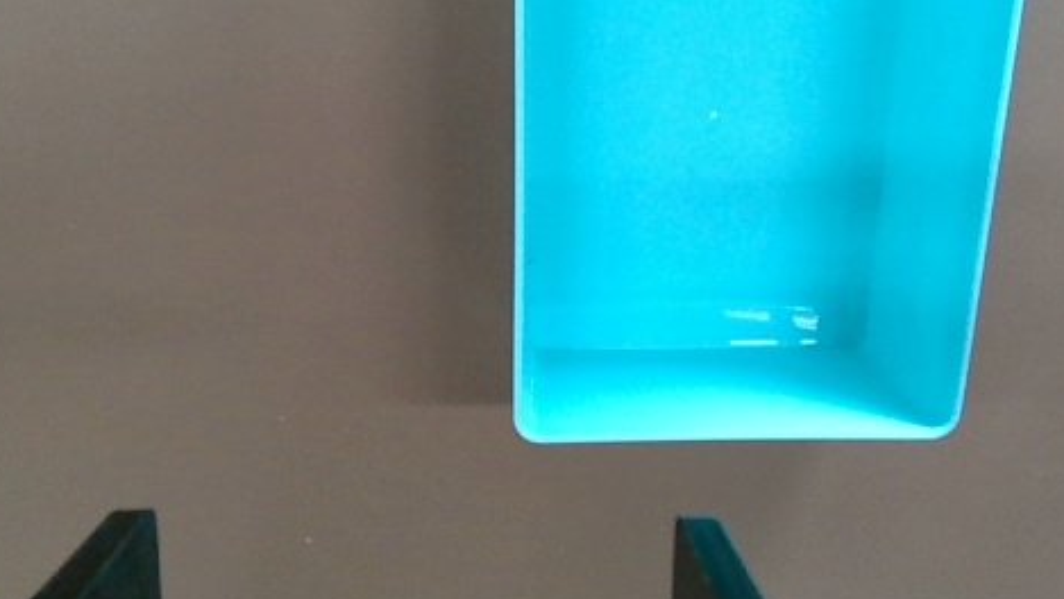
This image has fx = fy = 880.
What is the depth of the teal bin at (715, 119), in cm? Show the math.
Actual span ≈ 25.7 cm
Opposite edges: (518, 119), (1003, 119)
Span in pixels = 1003 - 518 = 485 px
Depth = focal length × actual span / span in pixels = 880 × 25.7 / 485 = 46.6 cm
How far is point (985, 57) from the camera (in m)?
0.44
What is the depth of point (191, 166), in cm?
53.8
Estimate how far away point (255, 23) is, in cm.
51.6
